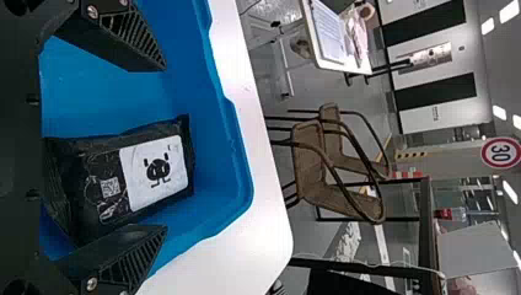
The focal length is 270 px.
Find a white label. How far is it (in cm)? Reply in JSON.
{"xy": [152, 160], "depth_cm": 23.9}
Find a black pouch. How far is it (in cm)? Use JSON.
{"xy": [116, 176], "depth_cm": 20.9}
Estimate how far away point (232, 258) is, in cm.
37.2
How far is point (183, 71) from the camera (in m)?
0.29
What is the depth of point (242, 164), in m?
0.29
